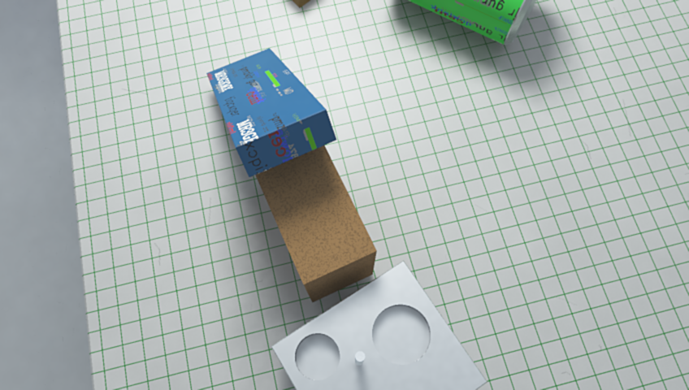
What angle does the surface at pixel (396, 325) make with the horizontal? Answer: Approximately 0 deg.
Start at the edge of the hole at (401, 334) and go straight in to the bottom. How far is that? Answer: Approximately 0.6 centimeters.
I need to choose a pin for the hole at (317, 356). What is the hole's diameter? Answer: Approximately 2.6 centimeters.
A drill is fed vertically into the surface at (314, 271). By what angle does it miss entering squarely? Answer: Approximately 0 deg.
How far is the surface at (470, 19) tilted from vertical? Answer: Approximately 5 deg.
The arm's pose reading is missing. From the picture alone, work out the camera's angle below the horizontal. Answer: Approximately 71 deg.
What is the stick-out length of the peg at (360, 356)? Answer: Approximately 5.5 centimeters.
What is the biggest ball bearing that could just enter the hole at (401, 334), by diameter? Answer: Approximately 3.5 centimeters.
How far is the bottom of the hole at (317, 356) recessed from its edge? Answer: Approximately 0.8 centimeters.
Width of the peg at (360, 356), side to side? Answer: Approximately 0.5 centimeters.
